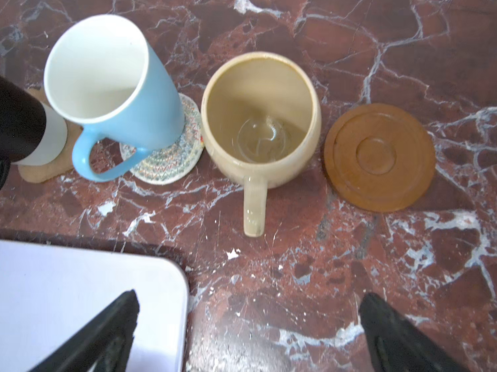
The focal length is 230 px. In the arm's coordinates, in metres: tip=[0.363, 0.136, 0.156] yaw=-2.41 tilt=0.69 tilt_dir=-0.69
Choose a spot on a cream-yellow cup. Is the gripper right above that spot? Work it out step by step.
Cream-yellow cup: at (259, 105)
Going straight down, the gripper lands at: (259, 256)
Gap right in the picture ≈ 0.004 m
Gap up in the picture ≈ 0.143 m
Picture right, in the arm's axes = (cos(yaw), sin(yaw)) = (cos(-2.41), sin(-2.41)) = (-0.744, -0.668)
Picture up, in the arm's axes = (-sin(yaw), cos(yaw)) = (0.668, -0.744)
Move = gap right * picture right + gap up * picture up = 0.004 * (-0.744, -0.668) + 0.143 * (0.668, -0.744) = (0.093, -0.109) m
Goal = tip + move = (0.363, 0.136) + (0.093, -0.109) = (0.456, 0.027) m
Distance to move = sqrt(0.093^2 + (-0.109)^2) = 0.143 m
Lined up (within 0.02 m)? 0.143 >= 0.02, so no
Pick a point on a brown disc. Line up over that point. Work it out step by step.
Brown disc: at (379, 146)
Going straight down, the gripper lands at: (259, 256)
Gap right in the picture ≈ 0.129 m
Gap up in the picture ≈ 0.106 m
Picture right, in the arm's axes = (cos(yaw), sin(yaw)) = (cos(-2.41), sin(-2.41)) = (-0.744, -0.668)
Picture up, in the arm's axes = (-sin(yaw), cos(yaw)) = (0.668, -0.744)
Move = gap right * picture right + gap up * picture up = 0.129 * (-0.744, -0.668) + 0.106 * (0.668, -0.744) = (-0.025, -0.165) m
Goal = tip + move = (0.363, 0.136) + (-0.025, -0.165) = (0.338, -0.029) m
Distance to move = sqrt((-0.025)^2 + (-0.165)^2) = 0.167 m
Lined up to begin with (within 0.02 m)? 0.167 >= 0.02, so no
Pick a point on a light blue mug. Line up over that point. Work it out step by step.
Light blue mug: at (109, 85)
Going straight down, the gripper lands at: (259, 256)
Gap right in the picture ≈ -0.141 m
Gap up in the picture ≈ 0.155 m
Picture right, in the arm's axes = (cos(yaw), sin(yaw)) = (cos(-2.41), sin(-2.41)) = (-0.744, -0.668)
Picture up, in the arm's axes = (-sin(yaw), cos(yaw)) = (0.668, -0.744)
Move = gap right * picture right + gap up * picture up = -0.141 * (-0.744, -0.668) + 0.155 * (0.668, -0.744) = (0.208, -0.021) m
Goal = tip + move = (0.363, 0.136) + (0.208, -0.021) = (0.571, 0.115) m
Distance to move = sqrt(0.208^2 + (-0.021)^2) = 0.209 m
Lined up to begin with (within 0.02 m)? 0.209 >= 0.02, so no
